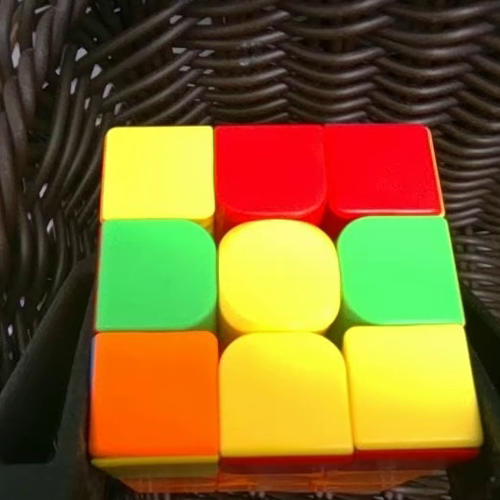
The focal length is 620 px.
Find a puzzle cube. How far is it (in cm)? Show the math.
Location: (277, 297)
Edge pixels: (219, 278), (340, 274)
Size in pixels = sqrt((340 - 219)**2 + (278 - 274)**2) = 121 px
True size ~ 1.9 cm
Distance from the camera = focal length * true size / size in pixels = 620 * 1.9 / 121 = 9.7 cm
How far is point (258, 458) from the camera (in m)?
0.091
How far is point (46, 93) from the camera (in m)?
0.122
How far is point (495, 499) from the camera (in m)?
0.090
